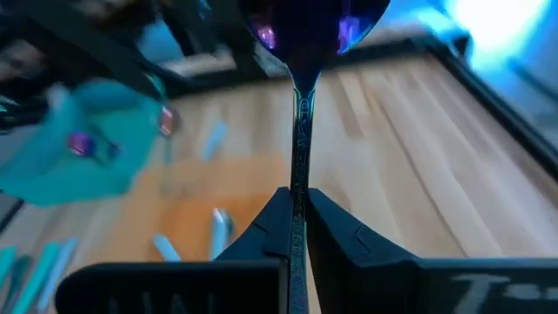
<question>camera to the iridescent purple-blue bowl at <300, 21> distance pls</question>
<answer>0.079 m.</answer>
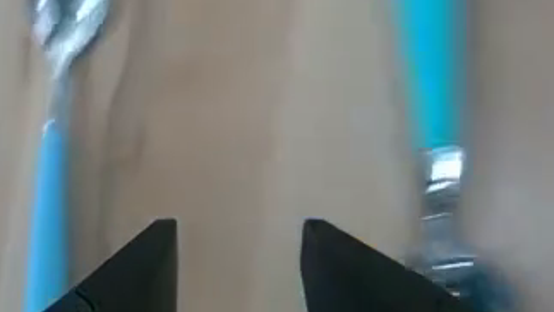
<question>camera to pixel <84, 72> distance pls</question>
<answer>0.191 m.</answer>
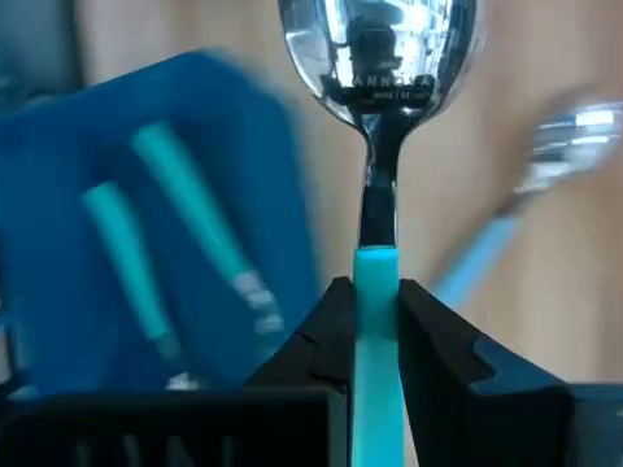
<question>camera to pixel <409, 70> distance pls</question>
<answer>0.096 m.</answer>
